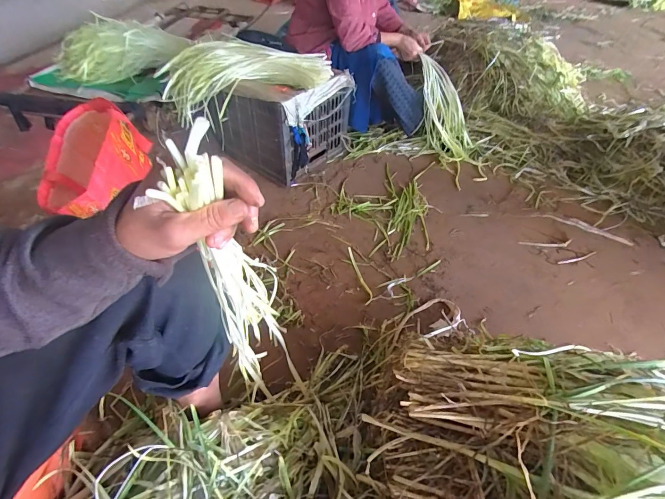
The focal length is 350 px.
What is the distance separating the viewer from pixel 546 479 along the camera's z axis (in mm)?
394

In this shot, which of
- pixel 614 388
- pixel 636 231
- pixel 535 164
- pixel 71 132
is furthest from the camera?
pixel 535 164

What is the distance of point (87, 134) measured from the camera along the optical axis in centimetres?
80.7

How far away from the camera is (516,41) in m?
1.64

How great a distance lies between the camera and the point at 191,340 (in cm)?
43.2

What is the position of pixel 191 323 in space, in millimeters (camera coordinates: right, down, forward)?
(-171, 89, 423)

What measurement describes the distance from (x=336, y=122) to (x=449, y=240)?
0.55 m

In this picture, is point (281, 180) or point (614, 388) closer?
point (614, 388)

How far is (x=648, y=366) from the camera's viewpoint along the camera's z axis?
0.48 meters

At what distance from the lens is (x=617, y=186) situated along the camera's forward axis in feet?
4.08

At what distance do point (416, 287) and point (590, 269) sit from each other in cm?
53.5

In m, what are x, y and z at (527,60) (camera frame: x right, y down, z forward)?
(0.868, -0.841, 1.558)

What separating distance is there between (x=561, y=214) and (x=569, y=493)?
1.02 m

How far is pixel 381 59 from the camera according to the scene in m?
1.18

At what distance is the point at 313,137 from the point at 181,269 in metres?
0.86

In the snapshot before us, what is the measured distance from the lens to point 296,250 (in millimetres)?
989

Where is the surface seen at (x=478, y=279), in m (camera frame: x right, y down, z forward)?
(0.397, 0.083, 0.952)

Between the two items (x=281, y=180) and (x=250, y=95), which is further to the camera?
(x=281, y=180)

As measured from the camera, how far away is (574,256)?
104.1cm

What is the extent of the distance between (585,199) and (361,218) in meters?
0.81

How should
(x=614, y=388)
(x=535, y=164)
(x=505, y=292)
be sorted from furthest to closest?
(x=535, y=164), (x=505, y=292), (x=614, y=388)

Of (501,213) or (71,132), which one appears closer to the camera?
(71,132)

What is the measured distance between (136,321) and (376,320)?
0.60 metres
